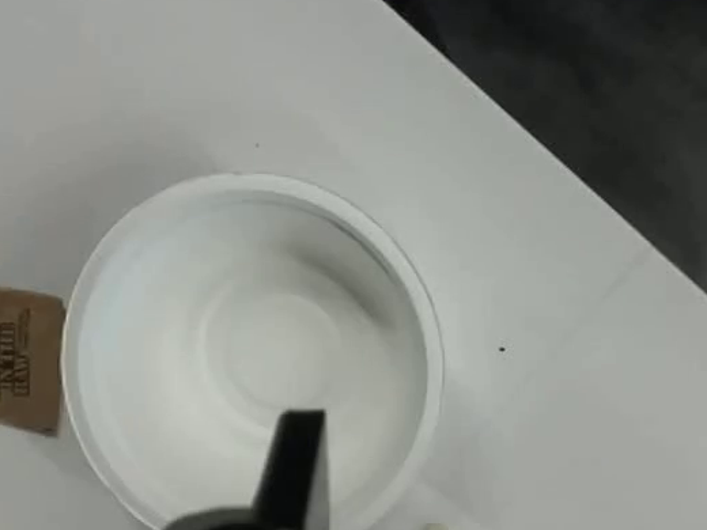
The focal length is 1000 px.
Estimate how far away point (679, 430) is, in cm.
43.1
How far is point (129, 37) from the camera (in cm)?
44.5
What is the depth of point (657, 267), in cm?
42.7
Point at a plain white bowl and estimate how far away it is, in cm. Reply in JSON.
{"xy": [256, 344], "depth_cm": 44.8}
